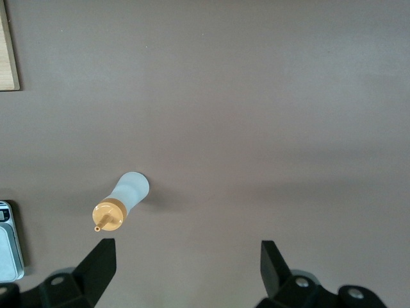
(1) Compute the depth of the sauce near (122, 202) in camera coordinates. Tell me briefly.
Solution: Depth: 17 inches.
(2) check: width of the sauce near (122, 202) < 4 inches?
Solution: yes
